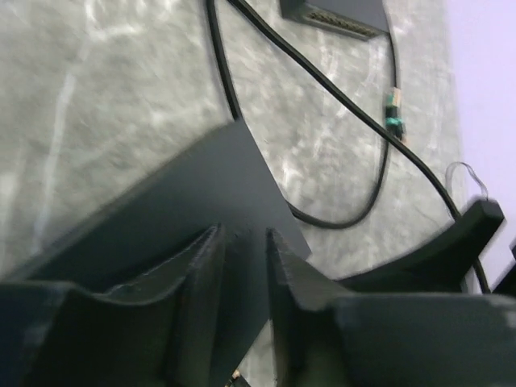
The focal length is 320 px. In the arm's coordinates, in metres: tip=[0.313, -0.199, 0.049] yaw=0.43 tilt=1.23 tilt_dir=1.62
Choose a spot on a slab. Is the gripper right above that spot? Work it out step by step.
Slab: pixel (185, 201)
Going straight down, the gripper lands at: (197, 235)
Error right in the image ≈ -0.022 m
Error up in the image ≈ 0.014 m
Image right, in the arm's axes = (cos(yaw), sin(yaw)) = (cos(0.43), sin(0.43)) = (0.909, 0.417)
Image up, in the arm's axes = (-sin(yaw), cos(yaw)) = (-0.417, 0.909)
Move = error right × image right + error up × image up = -0.022 × (0.909, 0.417) + 0.014 × (-0.417, 0.909) = (-0.026, 0.004) m
New position = tip + move = (0.313, -0.199) + (-0.026, 0.004) = (0.287, -0.195) m
Length of the move = √((-0.026)² + 0.004²) = 0.026 m
Lined up (within 0.02 m)? 0.026 ≥ 0.02, so no
